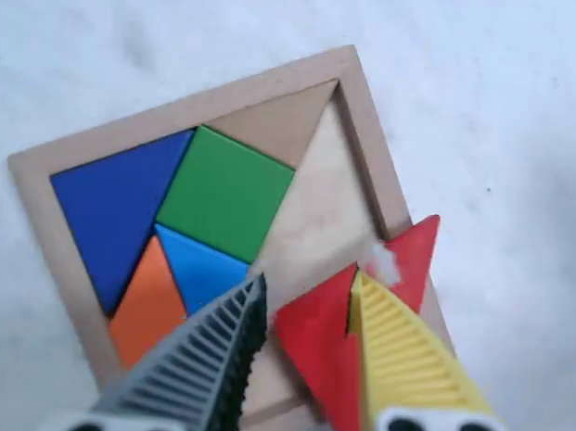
Q: how far away is the surface at (x=190, y=284) from the camera in this shot
Answer in inches.
A: 5.8in
Q: does the surface at (x=16, y=19) sit closer to the lens than the surface at (x=399, y=308) does
Return a boolean.
A: false
Q: how much further back is the surface at (x=572, y=78) compared to the surface at (x=83, y=399)
Answer in inches.
A: 0.9in
